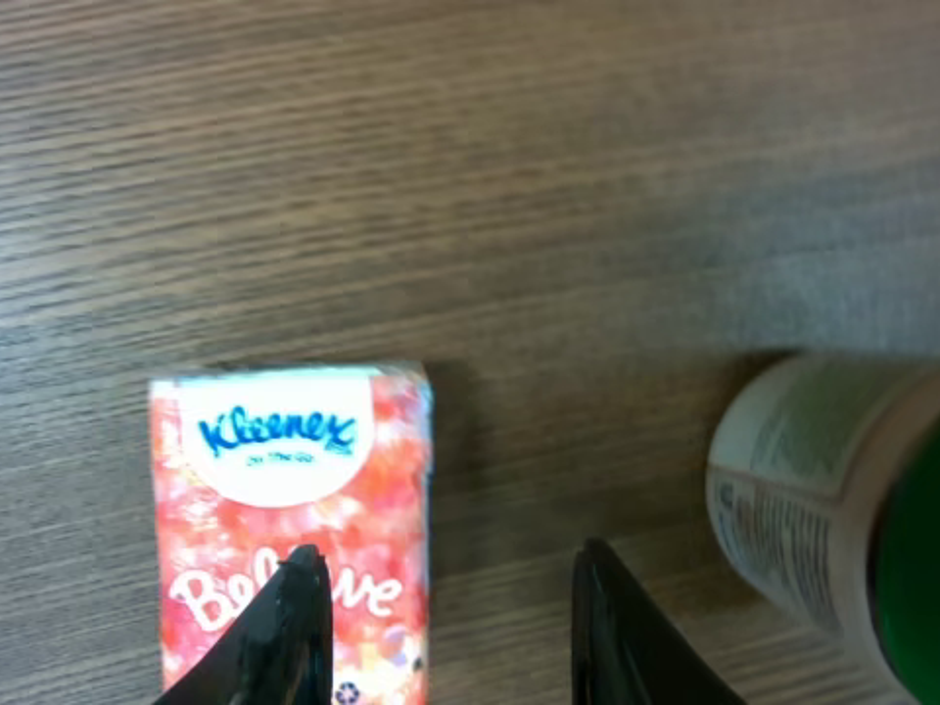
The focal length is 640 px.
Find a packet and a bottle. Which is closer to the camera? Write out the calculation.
Packet: pixel (292, 449), depth: about 12.5 cm
Bottle: pixel (901, 469), depth: about 10.4 cm
Depths: 10.4 < 12.5
Closer to the camera: bottle
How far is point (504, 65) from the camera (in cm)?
15.3
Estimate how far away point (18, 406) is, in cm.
14.4
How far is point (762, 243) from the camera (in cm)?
16.4
